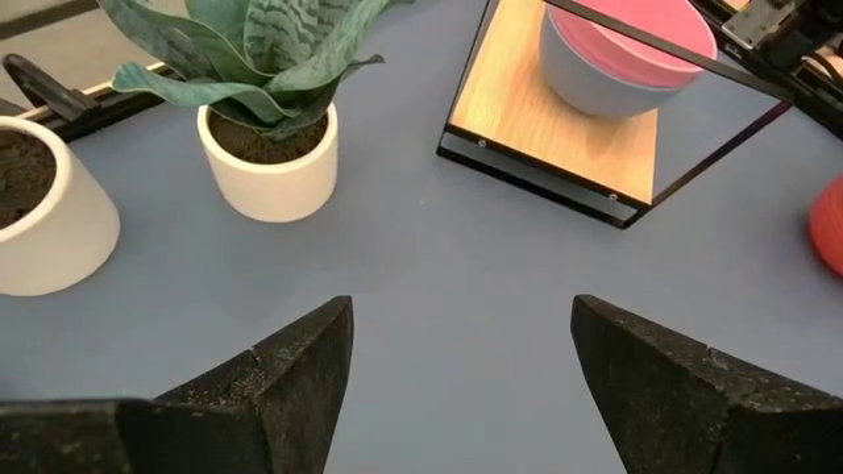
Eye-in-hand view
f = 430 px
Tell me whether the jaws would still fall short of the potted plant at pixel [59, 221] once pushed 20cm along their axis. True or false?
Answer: False.
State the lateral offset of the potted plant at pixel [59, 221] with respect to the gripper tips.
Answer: 22.6cm left.
